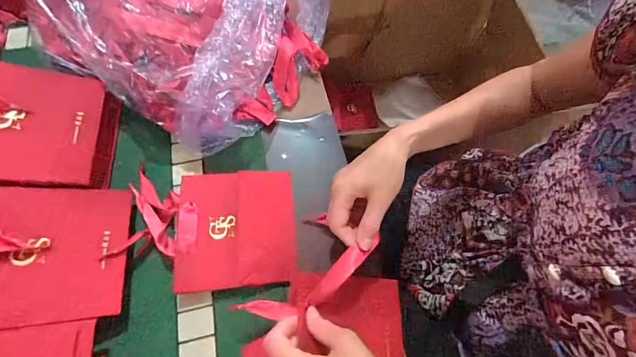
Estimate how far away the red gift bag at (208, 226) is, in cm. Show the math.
Edges: (133, 199), (293, 199)
True size ≈ 19.9 cm
Apparent size = 293 - 133 = 160 px
Focal length ≈ 350 px
Depth = focal length × true size / apparent size = 350 × 19.9 / 160 = 43.5 cm
